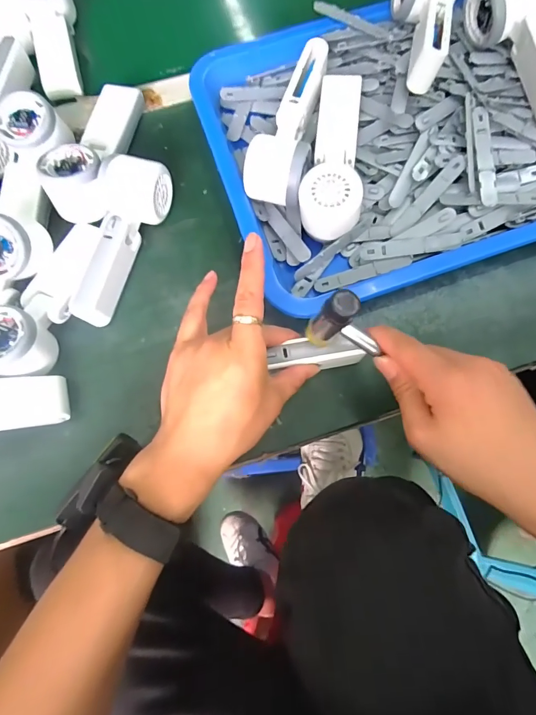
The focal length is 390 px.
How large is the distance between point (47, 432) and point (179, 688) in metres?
0.323

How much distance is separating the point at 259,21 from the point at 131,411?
2.267 m

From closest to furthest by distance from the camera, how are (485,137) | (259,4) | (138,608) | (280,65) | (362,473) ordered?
(138,608)
(485,137)
(280,65)
(362,473)
(259,4)

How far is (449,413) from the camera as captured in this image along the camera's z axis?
24.1 cm

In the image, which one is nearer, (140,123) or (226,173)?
(226,173)

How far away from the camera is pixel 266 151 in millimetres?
354

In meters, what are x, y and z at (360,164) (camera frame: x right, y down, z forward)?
(0.094, -0.197, 0.380)

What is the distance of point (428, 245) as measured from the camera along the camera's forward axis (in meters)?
0.353

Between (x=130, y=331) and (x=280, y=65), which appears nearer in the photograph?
(x=130, y=331)

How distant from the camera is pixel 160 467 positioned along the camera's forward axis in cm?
25.5

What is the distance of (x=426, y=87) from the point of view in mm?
352

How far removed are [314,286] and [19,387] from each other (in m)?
0.275

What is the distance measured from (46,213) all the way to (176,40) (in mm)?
834

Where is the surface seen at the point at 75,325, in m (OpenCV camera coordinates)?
(-0.190, -0.032, 0.387)

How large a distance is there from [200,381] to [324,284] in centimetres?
17.4

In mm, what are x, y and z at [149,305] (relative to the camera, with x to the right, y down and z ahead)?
(-115, -51, 378)

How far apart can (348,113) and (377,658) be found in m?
0.442

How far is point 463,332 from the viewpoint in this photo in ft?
1.196

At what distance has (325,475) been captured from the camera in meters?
0.588

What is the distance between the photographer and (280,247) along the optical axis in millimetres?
381

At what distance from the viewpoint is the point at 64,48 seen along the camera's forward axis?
0.448 metres

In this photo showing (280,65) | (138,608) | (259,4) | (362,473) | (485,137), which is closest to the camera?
(138,608)

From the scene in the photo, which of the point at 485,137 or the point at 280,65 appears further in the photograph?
the point at 280,65
